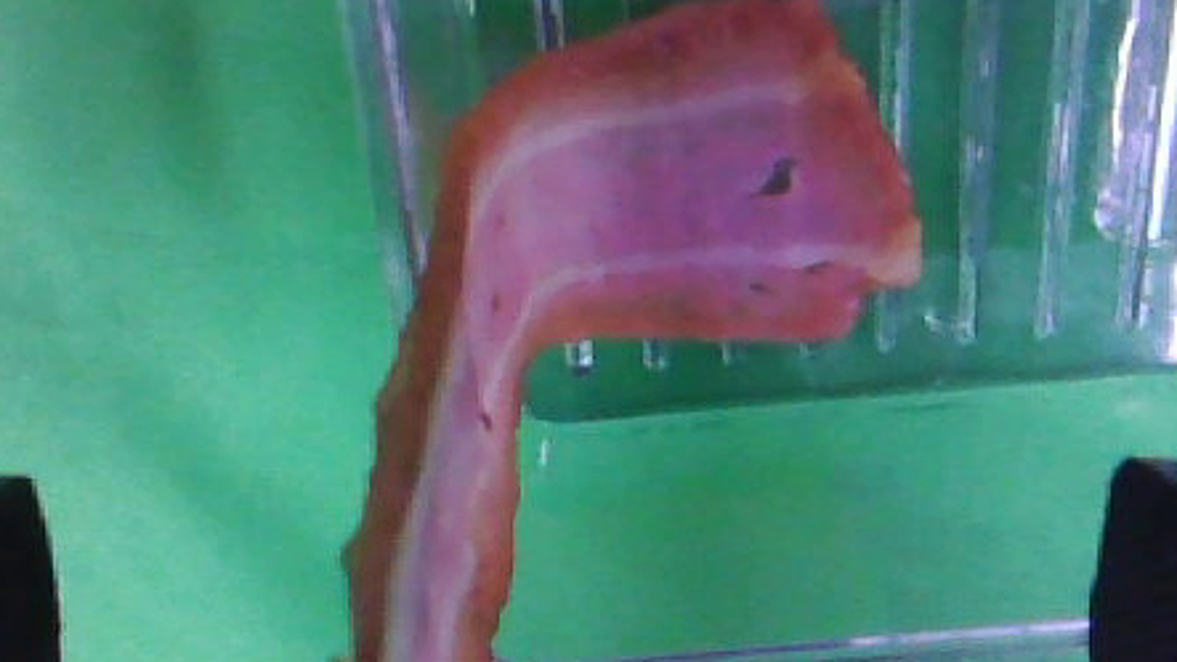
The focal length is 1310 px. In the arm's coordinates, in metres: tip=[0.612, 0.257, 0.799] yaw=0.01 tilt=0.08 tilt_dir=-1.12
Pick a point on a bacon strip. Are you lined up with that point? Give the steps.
Bacon strip: pixel (689, 174)
Spot straight below the gripper: (553, 280)
Error right in the picture ≈ 0.018 m
Error up in the picture ≈ 0.013 m
Picture right, in the arm's axes = (cos(yaw), sin(yaw)) = (cos(0.01), sin(0.01)) = (1.000, 0.010)
Picture up, in the arm's axes = (-sin(yaw), cos(yaw)) = (-0.010, 1.000)
Move = error right × picture right + error up × picture up = 0.018 × (1.000, 0.010) + 0.013 × (-0.010, 1.000) = (0.018, 0.013) m
Goal = tip + move = (0.612, 0.257) + (0.018, 0.013) = (0.630, 0.270) m
Length of the move = √(0.018² + 0.013²) = 0.022 m
Lined up (within 0.02 m)? 0.022 ≥ 0.02, so no
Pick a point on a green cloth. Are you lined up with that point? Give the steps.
Green cloth: pixel (51, 208)
Spot straight below the gripper: (553, 280)
Error right in the picture ≈ -0.066 m
Error up in the picture ≈ 0.006 m
Picture right, in the arm's axes = (cos(yaw), sin(yaw)) = (cos(0.01), sin(0.01)) = (1.000, 0.010)
Picture up, in the arm's axes = (-sin(yaw), cos(yaw)) = (-0.010, 1.000)
Move = error right × picture right + error up × picture up = -0.066 × (1.000, 0.010) + 0.006 × (-0.010, 1.000) = (-0.066, 0.005) m
Goal = tip + move = (0.612, 0.257) + (-0.066, 0.005) = (0.546, 0.262) m
Length of the move = √((-0.066)² + 0.005²) = 0.066 m
Lined up (within 0.02 m)? 0.066 ≥ 0.02, so no
